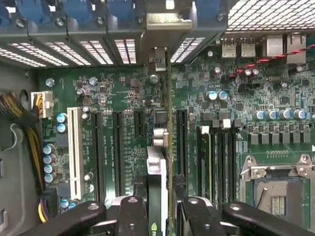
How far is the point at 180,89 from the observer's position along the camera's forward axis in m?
0.23

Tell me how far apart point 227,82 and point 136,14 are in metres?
0.14

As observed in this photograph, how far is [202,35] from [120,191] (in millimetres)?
165

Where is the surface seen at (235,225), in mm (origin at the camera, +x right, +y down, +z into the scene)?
(31, 43, 96)

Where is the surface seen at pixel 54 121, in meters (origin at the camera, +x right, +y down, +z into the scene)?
(-0.100, 0.003, 0.223)

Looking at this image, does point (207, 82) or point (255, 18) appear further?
point (207, 82)

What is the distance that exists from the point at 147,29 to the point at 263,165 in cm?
18.7

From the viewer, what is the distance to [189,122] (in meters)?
0.23

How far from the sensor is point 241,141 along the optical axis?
9.35 inches

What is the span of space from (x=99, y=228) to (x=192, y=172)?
0.15 meters

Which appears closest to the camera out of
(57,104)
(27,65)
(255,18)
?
(255,18)

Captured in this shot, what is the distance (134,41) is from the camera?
0.14 metres

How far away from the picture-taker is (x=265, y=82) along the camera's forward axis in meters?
0.24

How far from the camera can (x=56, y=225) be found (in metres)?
0.08

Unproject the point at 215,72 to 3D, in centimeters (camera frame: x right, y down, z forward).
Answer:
(5.5, -4.2, 22.3)

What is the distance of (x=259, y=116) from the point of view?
9.03 inches

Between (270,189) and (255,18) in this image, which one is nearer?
(255,18)

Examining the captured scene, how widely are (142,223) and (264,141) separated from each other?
180mm

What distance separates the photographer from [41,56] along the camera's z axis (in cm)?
16.5

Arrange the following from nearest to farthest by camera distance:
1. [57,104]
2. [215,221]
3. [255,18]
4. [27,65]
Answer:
[215,221] → [255,18] → [27,65] → [57,104]

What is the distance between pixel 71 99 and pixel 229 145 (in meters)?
0.16

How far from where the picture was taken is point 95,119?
22.1cm
